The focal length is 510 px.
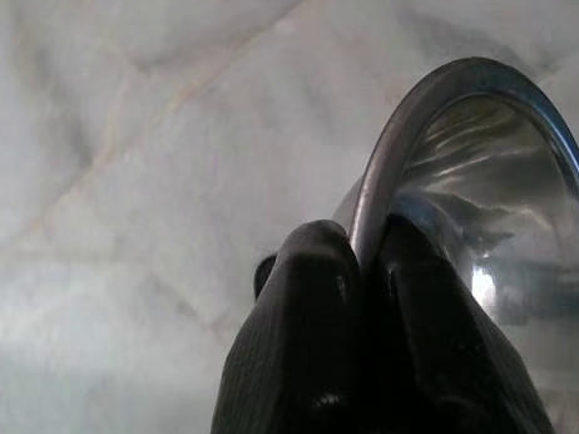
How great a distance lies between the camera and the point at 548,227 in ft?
0.54

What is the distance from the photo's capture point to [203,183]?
2.175 feet

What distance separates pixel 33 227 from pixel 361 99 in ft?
1.50

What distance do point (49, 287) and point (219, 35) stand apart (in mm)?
391

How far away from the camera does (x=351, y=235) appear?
85 millimetres

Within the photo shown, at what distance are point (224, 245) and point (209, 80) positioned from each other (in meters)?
0.22

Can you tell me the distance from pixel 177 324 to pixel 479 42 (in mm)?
606

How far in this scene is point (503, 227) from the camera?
16.4cm

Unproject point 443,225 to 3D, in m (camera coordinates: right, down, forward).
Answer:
(0.049, 0.003, 0.159)

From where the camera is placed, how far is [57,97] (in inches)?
25.98

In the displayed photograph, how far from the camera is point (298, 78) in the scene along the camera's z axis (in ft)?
2.21

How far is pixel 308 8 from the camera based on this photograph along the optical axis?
0.68 meters

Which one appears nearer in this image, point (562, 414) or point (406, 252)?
point (406, 252)

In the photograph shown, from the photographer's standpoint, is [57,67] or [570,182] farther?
[57,67]

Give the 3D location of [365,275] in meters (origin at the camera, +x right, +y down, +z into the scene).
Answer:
(0.012, 0.009, 0.081)

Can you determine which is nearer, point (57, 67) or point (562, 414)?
point (562, 414)

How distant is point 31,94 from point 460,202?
2.134 ft

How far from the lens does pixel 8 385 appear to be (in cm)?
64.3

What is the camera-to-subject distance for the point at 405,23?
713 millimetres

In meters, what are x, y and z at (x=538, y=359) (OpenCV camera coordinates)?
(0.084, 0.048, 0.167)

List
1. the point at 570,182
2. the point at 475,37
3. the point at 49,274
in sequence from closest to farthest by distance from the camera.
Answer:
the point at 570,182, the point at 49,274, the point at 475,37

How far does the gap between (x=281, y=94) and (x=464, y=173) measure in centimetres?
54.6

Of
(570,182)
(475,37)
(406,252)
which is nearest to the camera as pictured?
(406,252)
